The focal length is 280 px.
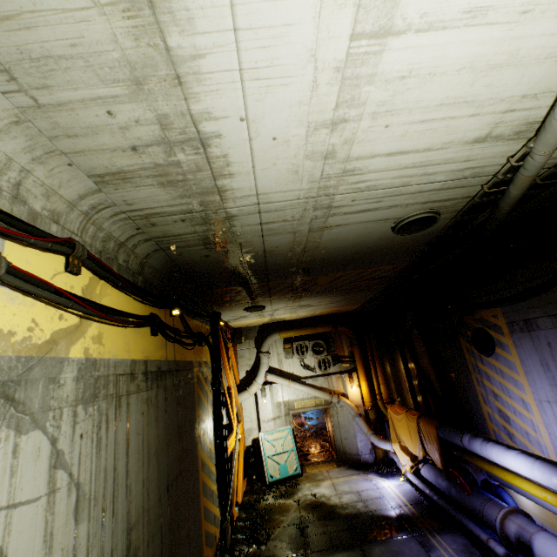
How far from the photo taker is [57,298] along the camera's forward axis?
2727 millimetres

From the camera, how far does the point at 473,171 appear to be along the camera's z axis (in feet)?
12.7

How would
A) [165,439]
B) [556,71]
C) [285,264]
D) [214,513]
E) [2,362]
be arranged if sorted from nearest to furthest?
[2,362] → [556,71] → [165,439] → [285,264] → [214,513]

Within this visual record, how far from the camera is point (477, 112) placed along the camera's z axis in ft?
9.36

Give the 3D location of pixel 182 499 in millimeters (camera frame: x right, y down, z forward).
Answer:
(-1797, 4138, 5203)

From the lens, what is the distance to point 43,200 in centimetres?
277

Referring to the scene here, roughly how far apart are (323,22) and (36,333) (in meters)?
3.41

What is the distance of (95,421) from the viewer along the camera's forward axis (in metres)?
3.14

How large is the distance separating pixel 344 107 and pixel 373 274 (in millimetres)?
6486

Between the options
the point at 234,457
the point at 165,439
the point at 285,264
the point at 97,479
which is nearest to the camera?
the point at 97,479

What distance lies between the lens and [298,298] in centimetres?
1014

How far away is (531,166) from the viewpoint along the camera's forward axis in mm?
3498

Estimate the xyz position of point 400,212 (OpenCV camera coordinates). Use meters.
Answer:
(2.09, -1.12, 4.76)

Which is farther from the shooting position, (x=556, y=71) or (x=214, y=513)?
(x=214, y=513)

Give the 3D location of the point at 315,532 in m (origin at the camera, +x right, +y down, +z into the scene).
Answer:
(1.12, 7.70, 8.45)

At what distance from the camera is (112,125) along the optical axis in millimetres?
2404

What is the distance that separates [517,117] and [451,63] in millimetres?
1352

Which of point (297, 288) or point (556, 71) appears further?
point (297, 288)

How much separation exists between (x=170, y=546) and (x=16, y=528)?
3.40 metres

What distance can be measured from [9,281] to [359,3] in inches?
130

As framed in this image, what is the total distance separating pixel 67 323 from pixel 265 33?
319 cm

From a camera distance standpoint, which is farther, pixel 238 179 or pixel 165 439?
pixel 165 439

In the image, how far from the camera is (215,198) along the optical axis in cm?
363
